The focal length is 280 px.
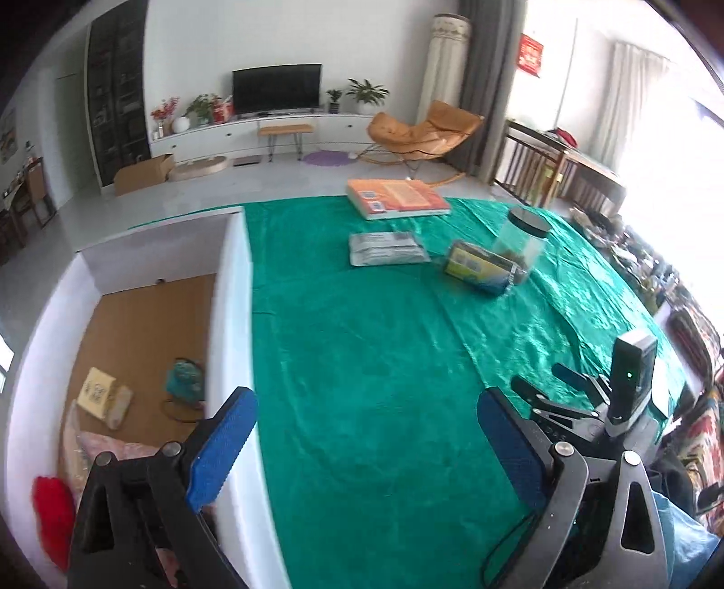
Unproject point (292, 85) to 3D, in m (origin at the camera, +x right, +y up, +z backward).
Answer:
(-0.701, 2.162, -1.961)

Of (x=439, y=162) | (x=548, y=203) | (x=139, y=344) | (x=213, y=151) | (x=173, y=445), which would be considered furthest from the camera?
(x=439, y=162)

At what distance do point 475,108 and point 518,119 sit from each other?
1.416ft

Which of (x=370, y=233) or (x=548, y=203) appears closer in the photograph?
(x=370, y=233)

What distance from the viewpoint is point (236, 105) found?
76.39 inches

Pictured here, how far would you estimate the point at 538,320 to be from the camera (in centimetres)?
38.7

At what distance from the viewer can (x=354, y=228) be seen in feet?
1.64

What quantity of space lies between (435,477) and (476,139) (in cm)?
280.9

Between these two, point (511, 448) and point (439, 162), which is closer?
point (511, 448)

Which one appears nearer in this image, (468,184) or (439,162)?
(468,184)

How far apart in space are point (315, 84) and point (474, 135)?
1.61 metres

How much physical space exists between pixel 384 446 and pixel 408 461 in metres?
0.03

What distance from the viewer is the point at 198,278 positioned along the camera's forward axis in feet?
1.19

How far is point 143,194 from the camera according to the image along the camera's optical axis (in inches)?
68.91

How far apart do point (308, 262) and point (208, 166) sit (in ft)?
7.77

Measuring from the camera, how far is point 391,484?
221 mm

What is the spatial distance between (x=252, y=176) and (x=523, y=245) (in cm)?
218.1

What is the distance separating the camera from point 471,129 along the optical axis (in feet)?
5.78

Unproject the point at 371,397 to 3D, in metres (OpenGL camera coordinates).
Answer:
(0.006, -0.090, -0.283)

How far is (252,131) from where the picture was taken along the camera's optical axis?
2083 millimetres

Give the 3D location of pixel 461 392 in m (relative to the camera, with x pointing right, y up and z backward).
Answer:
(0.108, -0.092, -0.294)

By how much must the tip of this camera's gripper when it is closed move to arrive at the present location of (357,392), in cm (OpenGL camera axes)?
(-0.9, -5.0, -15.4)

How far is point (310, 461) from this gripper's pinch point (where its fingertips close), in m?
0.15

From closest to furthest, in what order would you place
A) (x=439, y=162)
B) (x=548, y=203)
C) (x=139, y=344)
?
(x=139, y=344), (x=548, y=203), (x=439, y=162)

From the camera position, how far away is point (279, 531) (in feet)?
0.58

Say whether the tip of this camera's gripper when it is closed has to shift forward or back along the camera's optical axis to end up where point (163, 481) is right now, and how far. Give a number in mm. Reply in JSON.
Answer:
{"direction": "back", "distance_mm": 82}

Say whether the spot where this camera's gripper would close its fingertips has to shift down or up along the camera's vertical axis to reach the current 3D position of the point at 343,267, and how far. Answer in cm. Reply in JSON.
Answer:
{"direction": "up", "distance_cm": 10.1}
